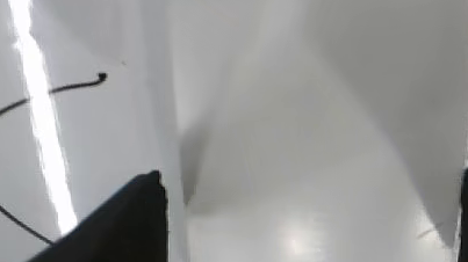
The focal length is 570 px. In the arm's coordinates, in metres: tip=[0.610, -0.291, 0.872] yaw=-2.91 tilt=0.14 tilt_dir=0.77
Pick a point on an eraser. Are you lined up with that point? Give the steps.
Eraser: at (325, 132)
Where the gripper would land: (315, 181)
Offset right in the picture ≈ 0.003 m
Offset up in the picture ≈ 0.013 m
Picture right, in the arm's axes = (cos(yaw), sin(yaw)) = (cos(-2.91), sin(-2.91)) = (-0.973, -0.230)
Picture up, in the arm's axes = (-sin(yaw), cos(yaw)) = (0.230, -0.973)
Move = offset right · picture right + offset up · picture up = 0.003 · (-0.973, -0.230) + 0.013 · (0.230, -0.973) = (0.000, -0.013) m
Goal = tip + move = (0.610, -0.291) + (0.000, -0.013) = (0.610, -0.304) m
Distance to move = √(0.000² + (-0.013)²) = 0.013 m
Lined up (within 0.02 m)? 0.013 < 0.02, so yes
